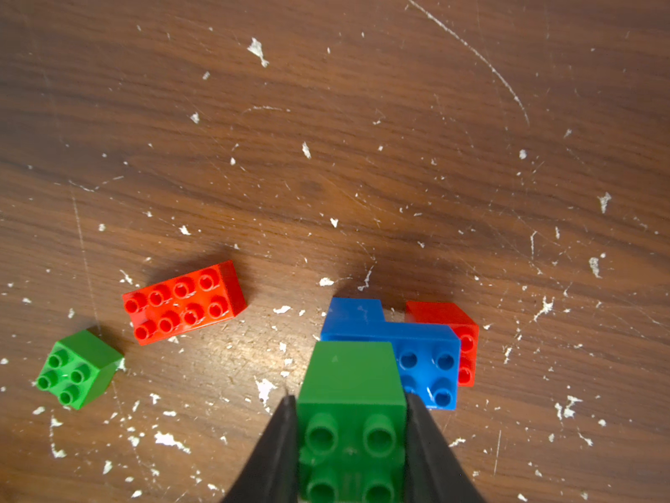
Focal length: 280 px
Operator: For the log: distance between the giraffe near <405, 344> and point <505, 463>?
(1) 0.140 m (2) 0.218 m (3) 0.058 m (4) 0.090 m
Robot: (1) 0.140 m
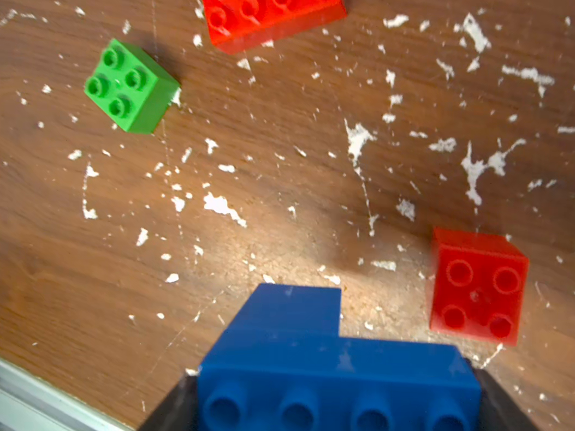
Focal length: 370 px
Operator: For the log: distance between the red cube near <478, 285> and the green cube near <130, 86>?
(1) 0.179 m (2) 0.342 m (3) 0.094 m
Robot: (1) 0.179 m
